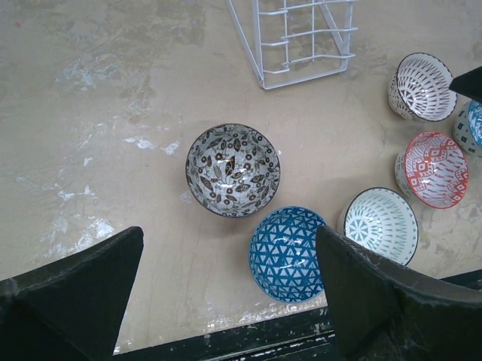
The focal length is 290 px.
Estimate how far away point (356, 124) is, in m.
0.48
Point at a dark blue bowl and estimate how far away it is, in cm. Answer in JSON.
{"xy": [290, 253], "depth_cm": 40.7}
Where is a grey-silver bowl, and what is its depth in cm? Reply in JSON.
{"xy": [233, 170], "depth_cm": 40.7}
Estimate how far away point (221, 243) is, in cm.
39.7
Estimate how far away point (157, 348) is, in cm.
35.9
